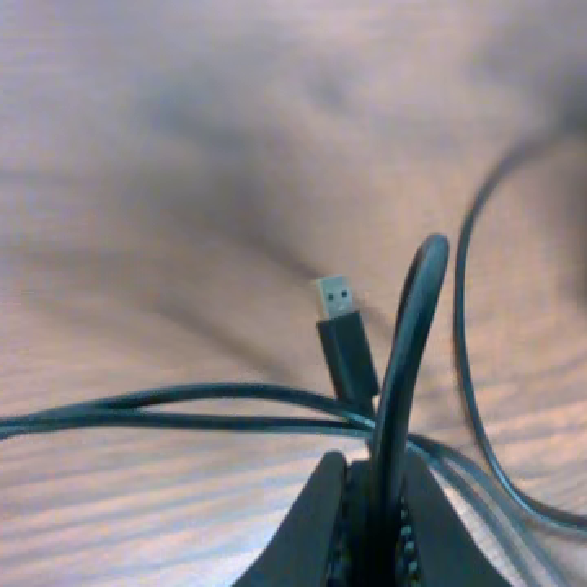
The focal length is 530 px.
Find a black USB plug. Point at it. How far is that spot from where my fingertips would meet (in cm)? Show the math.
Where the fingertips would meet: pixel (367, 481), depth ~ 9.5 cm
Black USB plug: pixel (341, 326), depth ~ 27.6 cm
Ahead = object depth - fingertip depth = 27.6 - 9.5 = 18.1 cm
Right of the fingertips ~ -1.5 cm
Down from the fingertips ~ -1.7 cm
Distance = sqrt(ahead**2 + right**2 + down**2) = sqrt(18.1**2 + (-1.5)**2 + (-1.7)**2) = 18.2 cm
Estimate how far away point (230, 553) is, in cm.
24.1
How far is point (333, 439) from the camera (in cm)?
26.3
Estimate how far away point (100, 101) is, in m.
0.278
